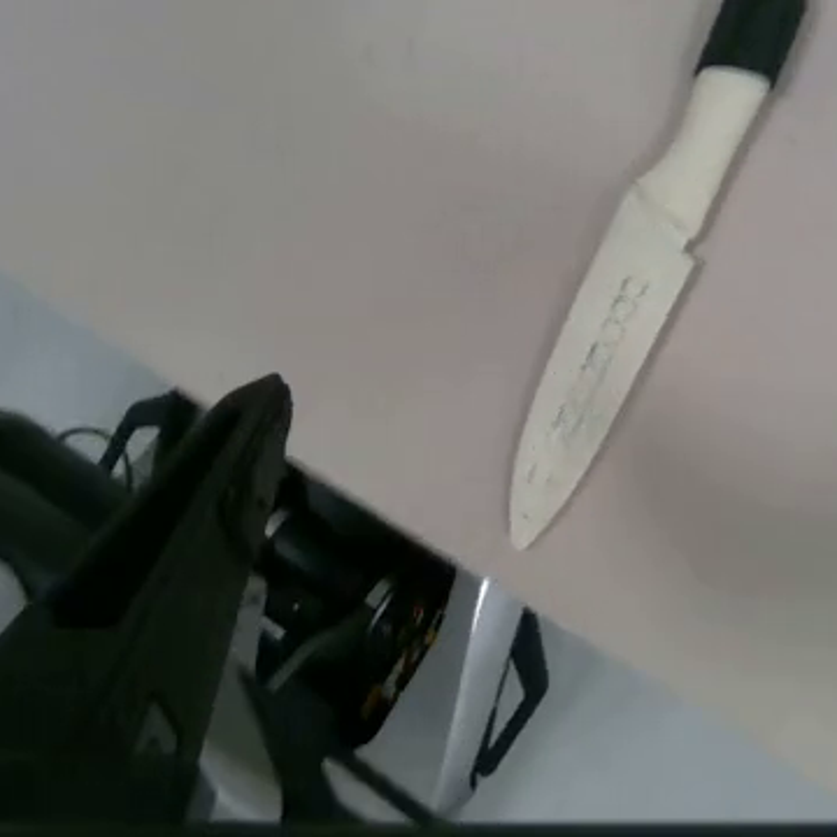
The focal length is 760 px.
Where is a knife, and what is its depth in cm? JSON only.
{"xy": [640, 268], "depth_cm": 20.8}
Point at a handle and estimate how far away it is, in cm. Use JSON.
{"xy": [763, 47], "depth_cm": 19.4}
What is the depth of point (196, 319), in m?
0.231
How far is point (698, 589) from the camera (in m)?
0.215
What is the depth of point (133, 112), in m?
0.228
